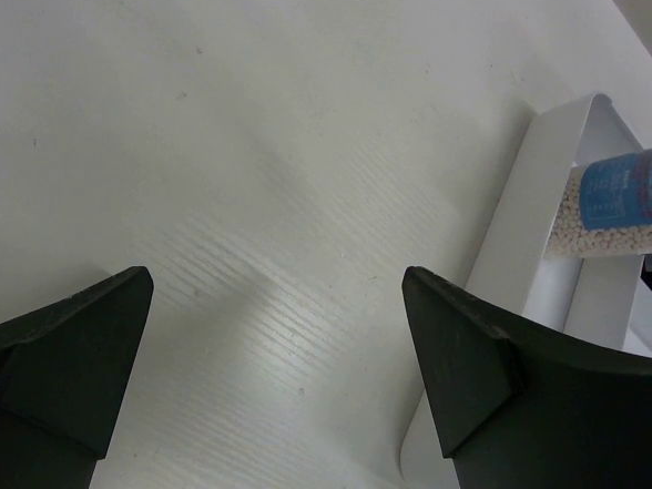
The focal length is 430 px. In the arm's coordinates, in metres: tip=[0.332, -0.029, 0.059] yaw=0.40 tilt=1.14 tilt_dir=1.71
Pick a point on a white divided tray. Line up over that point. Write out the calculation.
White divided tray: at (593, 299)
Going straight down, the gripper lands at: (226, 285)
Error right in the picture ≈ 0.251 m
Error up in the picture ≈ -0.005 m
Picture right, in the arm's axes = (cos(yaw), sin(yaw)) = (cos(0.40), sin(0.40)) = (0.921, 0.389)
Picture up, in the arm's axes = (-sin(yaw), cos(yaw)) = (-0.389, 0.921)
Move = error right × picture right + error up × picture up = 0.251 × (0.921, 0.389) + (-0.005) × (-0.389, 0.921) = (0.233, 0.093) m
Target = tip + move = (0.332, -0.029) + (0.233, 0.093) = (0.565, 0.064) m
Length of the move = √(0.233² + 0.093²) = 0.251 m
Lined up before moving (within 0.02 m)? 0.251 ≥ 0.02, so no
